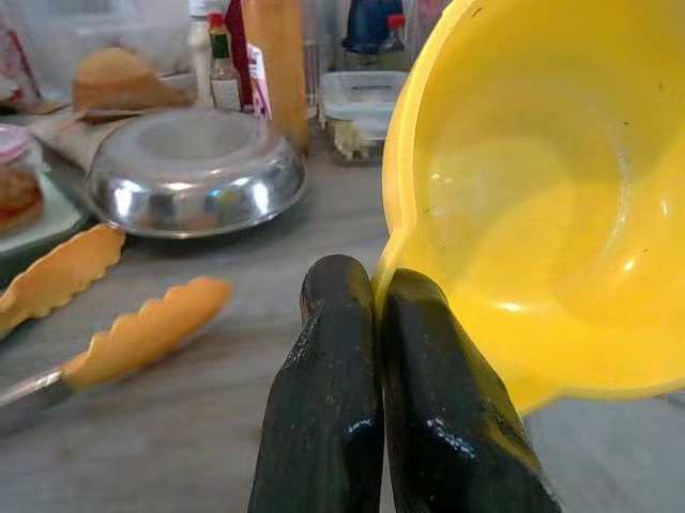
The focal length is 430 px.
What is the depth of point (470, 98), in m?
0.135
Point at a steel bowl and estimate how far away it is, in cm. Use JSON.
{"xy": [188, 173], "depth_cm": 31.6}
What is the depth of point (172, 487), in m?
0.182
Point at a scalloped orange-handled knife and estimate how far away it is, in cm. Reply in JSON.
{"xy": [139, 337], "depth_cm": 22.4}
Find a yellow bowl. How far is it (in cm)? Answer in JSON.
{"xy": [533, 165], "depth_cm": 14.7}
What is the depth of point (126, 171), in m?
0.315
